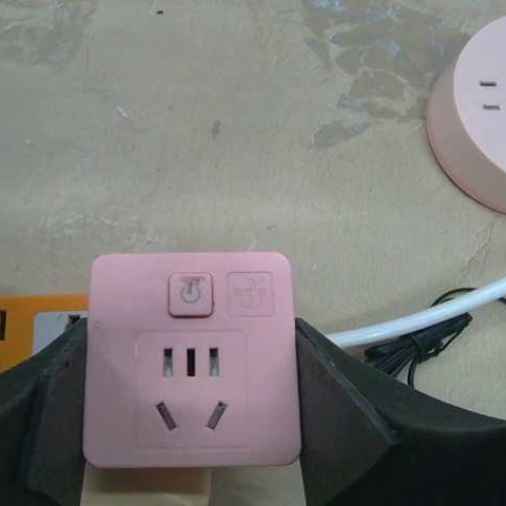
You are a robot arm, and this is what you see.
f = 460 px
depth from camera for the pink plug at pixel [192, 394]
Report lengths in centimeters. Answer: Roughly 12.3 centimeters
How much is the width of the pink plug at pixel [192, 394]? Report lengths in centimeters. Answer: Roughly 5.7 centimeters
